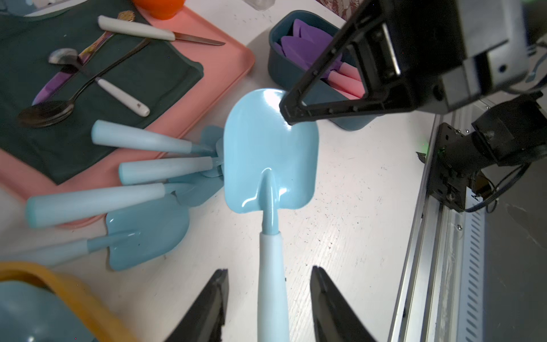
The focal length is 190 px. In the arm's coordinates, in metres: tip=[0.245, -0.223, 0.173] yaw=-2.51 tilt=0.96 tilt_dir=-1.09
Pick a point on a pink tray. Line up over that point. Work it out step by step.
Pink tray: pixel (230, 59)
Spot straight below the gripper: (241, 273)
Offset right in the image ≈ -0.045 m
Offset up in the image ≈ 0.348 m
Image right, in the arm's axes = (cos(yaw), sin(yaw)) = (cos(-2.51), sin(-2.51)) = (-0.807, -0.590)
Image up, in the arm's axes = (-sin(yaw), cos(yaw)) = (0.590, -0.807)
Move = offset right × image right + offset up × image up = -0.045 × (-0.807, -0.590) + 0.348 × (0.590, -0.807) = (0.242, -0.254) m
Goal = tip + move = (0.245, -0.223) + (0.242, -0.254) = (0.487, -0.477) m
Distance to move = √(0.242² + (-0.254)²) = 0.351 m
Already lined up (within 0.02 m)? 0.351 ≥ 0.02, so no
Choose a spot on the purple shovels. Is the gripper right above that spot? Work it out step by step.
Purple shovels: pixel (302, 44)
Spot straight below the gripper: (241, 273)
Offset right in the image ≈ 0.088 m
Offset up in the image ≈ 0.374 m
Image right, in the arm's axes = (cos(yaw), sin(yaw)) = (cos(-2.51), sin(-2.51)) = (-0.807, -0.590)
Image up, in the arm's axes = (-sin(yaw), cos(yaw)) = (0.590, -0.807)
Move = offset right × image right + offset up × image up = 0.088 × (-0.807, -0.590) + 0.374 × (0.590, -0.807) = (0.150, -0.354) m
Goal = tip + move = (0.245, -0.223) + (0.150, -0.354) = (0.395, -0.577) m
Distance to move = √(0.150² + (-0.354)²) = 0.384 m
Lined up (within 0.02 m)? 0.384 ≥ 0.02, so no
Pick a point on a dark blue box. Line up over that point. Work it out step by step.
Dark blue box: pixel (284, 68)
Spot straight below the gripper: (241, 273)
Offset right in the image ≈ 0.048 m
Offset up in the image ≈ 0.296 m
Image right, in the arm's axes = (cos(yaw), sin(yaw)) = (cos(-2.51), sin(-2.51)) = (-0.807, -0.590)
Image up, in the arm's axes = (-sin(yaw), cos(yaw)) = (0.590, -0.807)
Move = offset right × image right + offset up × image up = 0.048 × (-0.807, -0.590) + 0.296 × (0.590, -0.807) = (0.136, -0.267) m
Goal = tip + move = (0.245, -0.223) + (0.136, -0.267) = (0.381, -0.490) m
Distance to move = √(0.136² + (-0.267)²) = 0.300 m
Already lined up (within 0.02 m)? 0.300 ≥ 0.02, so no
